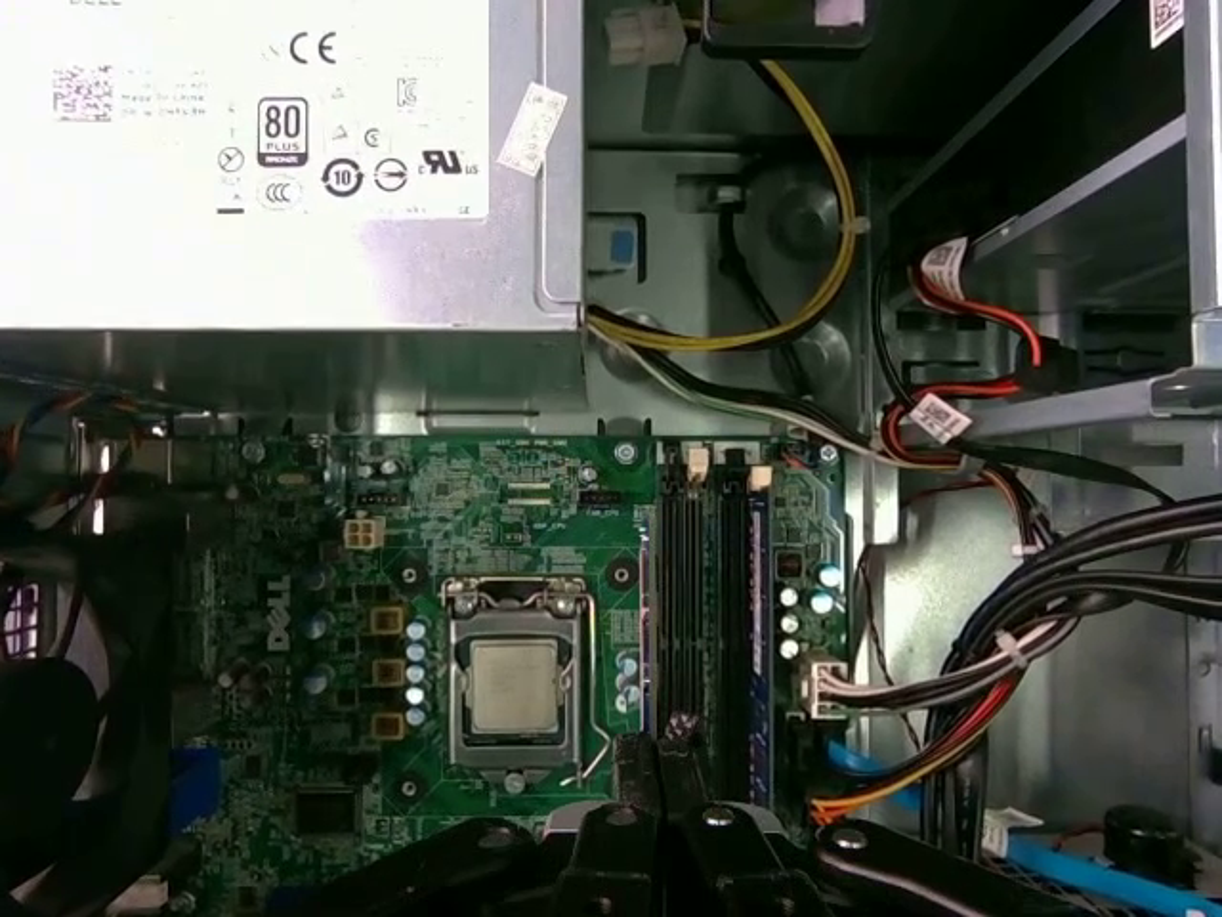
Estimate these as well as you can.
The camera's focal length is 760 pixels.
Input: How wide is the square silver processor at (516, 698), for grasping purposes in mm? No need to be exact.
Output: Maybe 31 millimetres.
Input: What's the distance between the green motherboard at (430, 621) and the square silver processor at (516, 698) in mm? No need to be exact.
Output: About 40 millimetres, straight-line.
